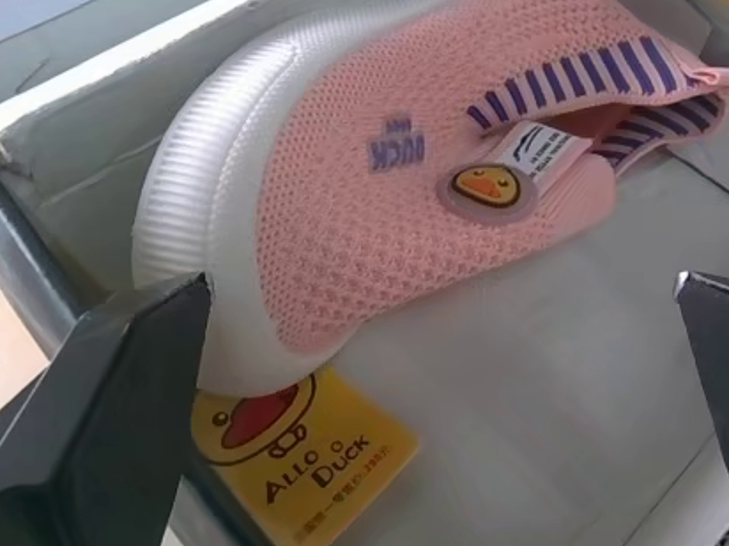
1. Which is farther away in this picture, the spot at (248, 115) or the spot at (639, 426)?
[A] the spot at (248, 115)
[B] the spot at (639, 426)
[B] the spot at (639, 426)
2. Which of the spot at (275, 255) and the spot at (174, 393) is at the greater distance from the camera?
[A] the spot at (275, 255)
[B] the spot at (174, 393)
[A] the spot at (275, 255)
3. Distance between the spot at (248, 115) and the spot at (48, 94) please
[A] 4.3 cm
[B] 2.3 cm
[A] 4.3 cm
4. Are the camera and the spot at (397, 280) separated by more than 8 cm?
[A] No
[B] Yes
[B] Yes
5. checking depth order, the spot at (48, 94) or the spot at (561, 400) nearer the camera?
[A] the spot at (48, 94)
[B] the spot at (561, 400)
[A] the spot at (48, 94)
